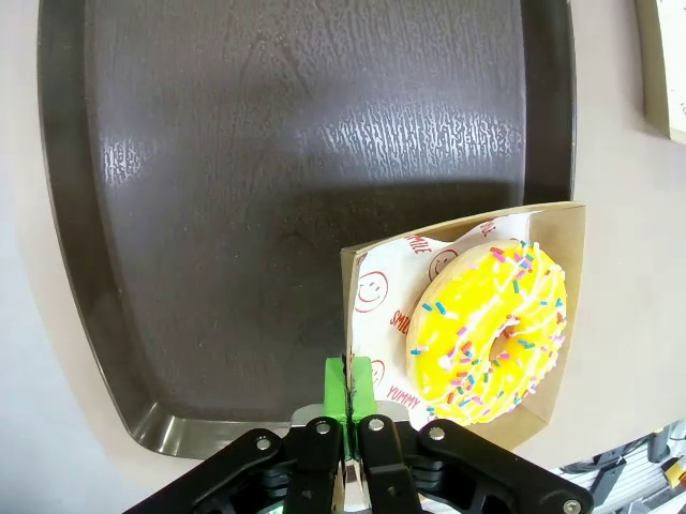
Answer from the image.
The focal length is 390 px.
**Say the depth of pixel (460, 310). Report lengths in inches.**
6.1

**Say the depth of pixel (250, 398). Report lengths in inches.**
9.8

**Say the depth of pixel (39, 373). Report lengths in inches.**
9.7

**Say the depth of pixel (670, 289). Report lengths in inches.**
9.5

**Say the depth of pixel (117, 228). Report lengths in inches.**
8.1

**Say the depth of pixel (642, 178). Report lengths in inches.**
8.2

**What's the depth of pixel (431, 315) in this frame (inches)?**
6.2

